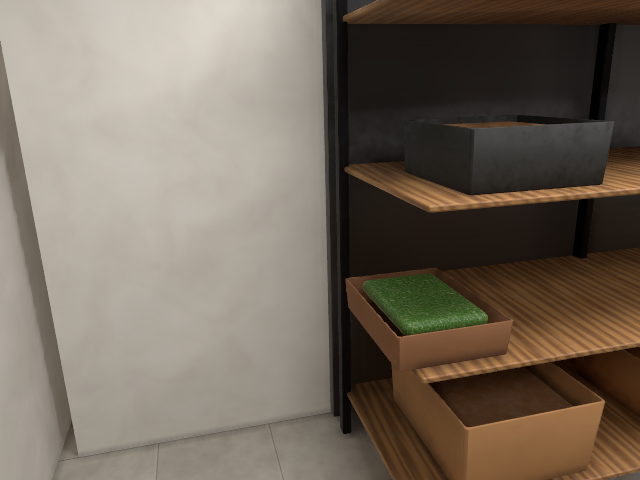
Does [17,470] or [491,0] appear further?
[17,470]

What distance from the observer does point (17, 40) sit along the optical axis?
2.123 m

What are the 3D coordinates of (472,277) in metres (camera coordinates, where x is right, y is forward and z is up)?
(0.785, 2.646, -0.193)

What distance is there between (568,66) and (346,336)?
1803mm

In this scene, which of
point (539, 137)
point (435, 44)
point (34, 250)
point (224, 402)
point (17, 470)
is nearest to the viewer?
point (539, 137)

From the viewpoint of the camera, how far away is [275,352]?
280.7cm

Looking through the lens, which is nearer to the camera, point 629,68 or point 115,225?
point 115,225

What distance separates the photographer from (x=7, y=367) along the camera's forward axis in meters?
2.112

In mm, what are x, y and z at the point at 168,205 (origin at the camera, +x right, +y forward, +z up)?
(-723, 2454, 165)

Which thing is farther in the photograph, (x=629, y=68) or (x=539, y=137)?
(x=629, y=68)

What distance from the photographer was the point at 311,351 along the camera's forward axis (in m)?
2.862

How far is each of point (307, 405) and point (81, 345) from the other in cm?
125.6

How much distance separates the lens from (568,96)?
8.862ft

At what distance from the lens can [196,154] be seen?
242.3cm

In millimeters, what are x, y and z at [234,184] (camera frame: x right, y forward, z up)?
(-417, 2506, 271)

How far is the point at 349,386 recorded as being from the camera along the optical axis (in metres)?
2.725

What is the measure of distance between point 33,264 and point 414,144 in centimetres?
195.1

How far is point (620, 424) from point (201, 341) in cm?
207.8

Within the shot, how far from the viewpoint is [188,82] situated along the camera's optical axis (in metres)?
2.330

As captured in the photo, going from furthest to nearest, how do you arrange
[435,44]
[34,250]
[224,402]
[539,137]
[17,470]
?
[224,402], [34,250], [435,44], [17,470], [539,137]

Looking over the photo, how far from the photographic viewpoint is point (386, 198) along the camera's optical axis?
102.24 inches

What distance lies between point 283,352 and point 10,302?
1331mm

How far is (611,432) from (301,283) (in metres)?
1.625
